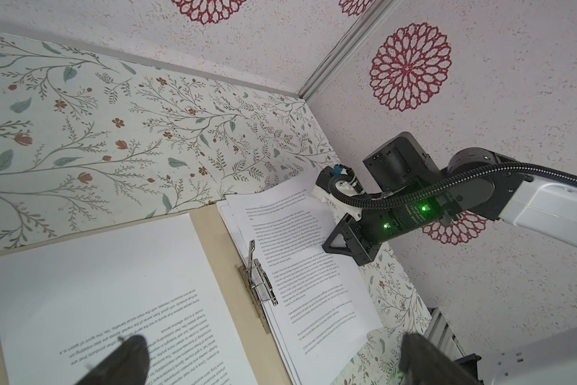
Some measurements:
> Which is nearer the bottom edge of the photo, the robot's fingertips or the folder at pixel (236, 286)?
the robot's fingertips
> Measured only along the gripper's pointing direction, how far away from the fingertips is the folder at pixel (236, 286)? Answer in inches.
9.4 in
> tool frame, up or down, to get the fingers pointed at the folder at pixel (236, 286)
down
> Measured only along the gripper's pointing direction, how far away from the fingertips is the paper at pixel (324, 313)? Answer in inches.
10.9 in
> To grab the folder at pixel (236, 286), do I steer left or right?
left
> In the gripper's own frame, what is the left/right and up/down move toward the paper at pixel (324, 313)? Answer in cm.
8.3 cm to the right; 30.2 cm down
